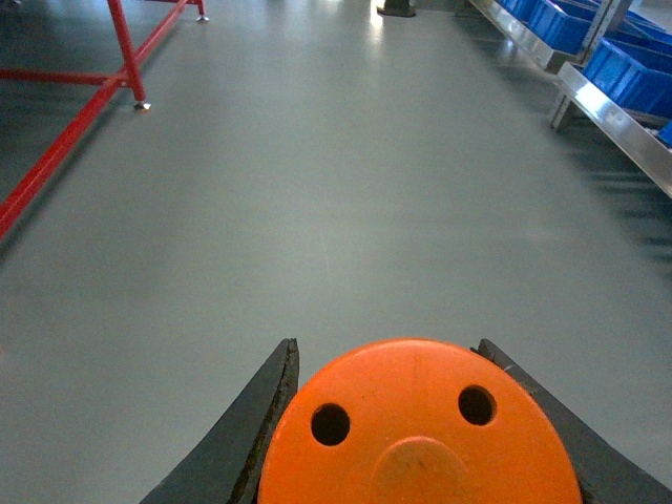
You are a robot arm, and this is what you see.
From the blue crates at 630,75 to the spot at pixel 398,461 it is 84 inches.
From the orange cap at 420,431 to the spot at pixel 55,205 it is 72 inches.
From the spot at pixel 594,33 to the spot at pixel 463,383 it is 101 inches.
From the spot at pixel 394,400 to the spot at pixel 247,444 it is 1 inch.
